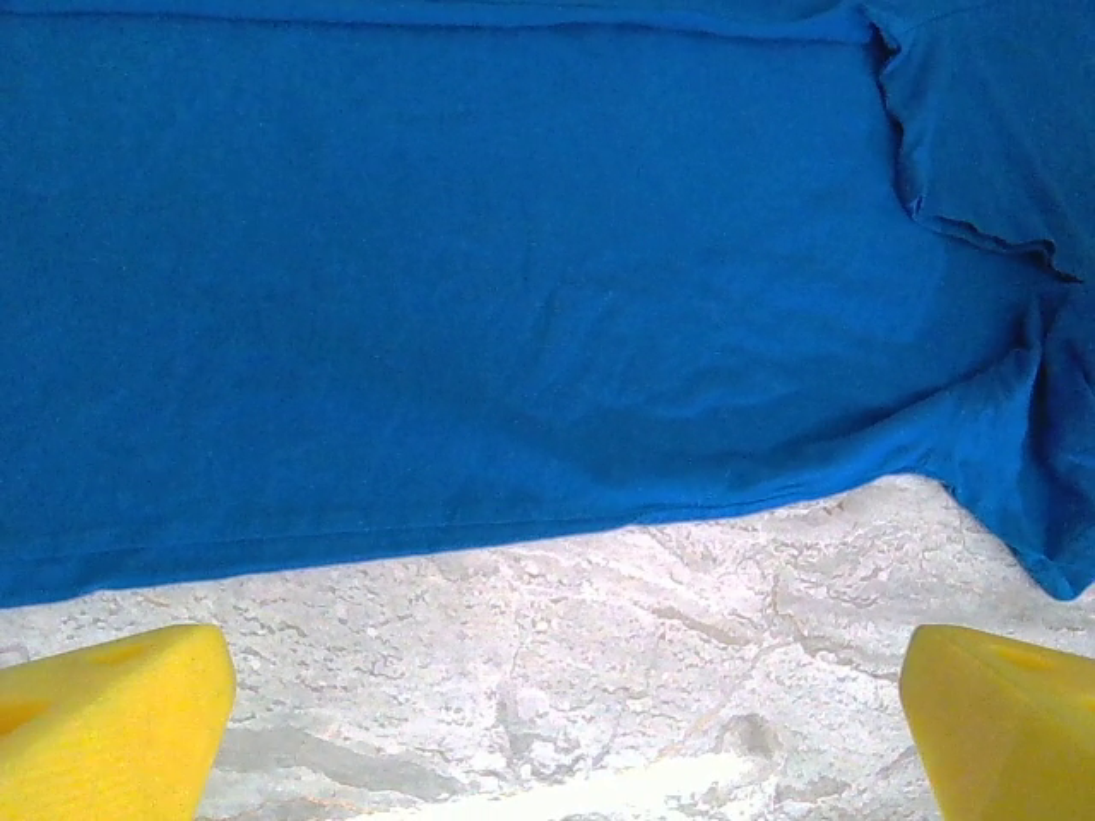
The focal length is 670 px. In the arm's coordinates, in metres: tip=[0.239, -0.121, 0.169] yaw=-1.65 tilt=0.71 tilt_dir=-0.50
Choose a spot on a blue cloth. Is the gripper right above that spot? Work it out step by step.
Blue cloth: pixel (469, 274)
Spot straight below the gripper: (419, 591)
Offset right in the image ≈ 0.014 m
Offset up in the image ≈ 0.117 m
Image right, in the arm's axes = (cos(yaw), sin(yaw)) = (cos(-1.65), sin(-1.65)) = (-0.079, -0.997)
Image up, in the arm's axes = (-sin(yaw), cos(yaw)) = (0.997, -0.079)
Move = offset right × image right + offset up × image up = 0.014 × (-0.079, -0.997) + 0.117 × (0.997, -0.079) = (0.116, -0.023) m
Goal = tip + move = (0.239, -0.121) + (0.116, -0.023) = (0.355, -0.144) m
Distance to move = √(0.116² + (-0.023)²) = 0.118 m
Lined up (within 0.02 m)? 0.118 ≥ 0.02, so no
